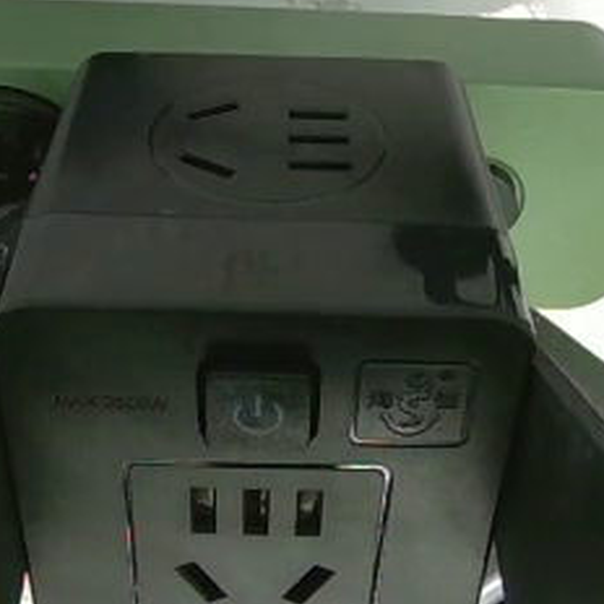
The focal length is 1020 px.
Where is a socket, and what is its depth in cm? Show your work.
Pixel: (230, 542)
Edges: (131, 544), (381, 544)
Size in pixels = 381 - 131 = 250 px
Physical size ≈ 3.0 cm
Distance = focal length · physical size / size in pixels = 1020 · 3.0 / 250 = 12.2 cm
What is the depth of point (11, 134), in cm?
16.4
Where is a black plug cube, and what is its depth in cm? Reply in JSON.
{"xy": [264, 334], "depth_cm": 10.7}
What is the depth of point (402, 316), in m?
0.107
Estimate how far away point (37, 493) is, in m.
0.118
